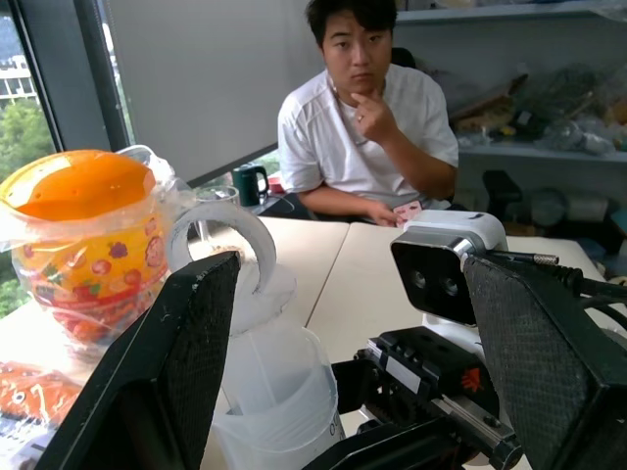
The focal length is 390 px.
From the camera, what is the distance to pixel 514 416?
3.02 inches

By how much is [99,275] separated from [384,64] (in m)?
0.797

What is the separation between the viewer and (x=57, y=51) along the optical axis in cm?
90.2

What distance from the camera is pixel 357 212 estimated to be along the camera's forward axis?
1.045 metres

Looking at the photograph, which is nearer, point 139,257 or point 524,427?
point 524,427

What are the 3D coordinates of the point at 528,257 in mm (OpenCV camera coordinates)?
(83, 7, 148)

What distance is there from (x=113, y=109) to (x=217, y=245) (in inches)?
23.78

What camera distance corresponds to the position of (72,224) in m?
0.352

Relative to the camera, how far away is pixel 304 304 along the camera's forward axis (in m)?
0.508

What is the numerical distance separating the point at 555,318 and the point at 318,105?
0.984m

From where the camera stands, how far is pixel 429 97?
963 mm

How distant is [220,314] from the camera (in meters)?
0.089

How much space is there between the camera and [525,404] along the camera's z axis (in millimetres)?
73

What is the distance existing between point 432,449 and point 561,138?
1.522 meters

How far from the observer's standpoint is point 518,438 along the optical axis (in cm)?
7.6

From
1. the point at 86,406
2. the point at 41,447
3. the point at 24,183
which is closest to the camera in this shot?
the point at 86,406

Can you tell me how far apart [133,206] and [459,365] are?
34.5cm

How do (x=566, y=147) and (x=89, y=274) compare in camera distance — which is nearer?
(x=89, y=274)

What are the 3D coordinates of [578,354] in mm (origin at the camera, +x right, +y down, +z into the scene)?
(42, 18, 60)

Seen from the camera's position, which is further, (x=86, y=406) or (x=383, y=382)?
(x=383, y=382)

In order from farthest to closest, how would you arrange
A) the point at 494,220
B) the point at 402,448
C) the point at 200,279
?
the point at 494,220 > the point at 402,448 > the point at 200,279

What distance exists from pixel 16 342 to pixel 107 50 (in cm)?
72.7

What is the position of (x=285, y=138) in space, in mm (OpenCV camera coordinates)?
(-72, -267, 1030)
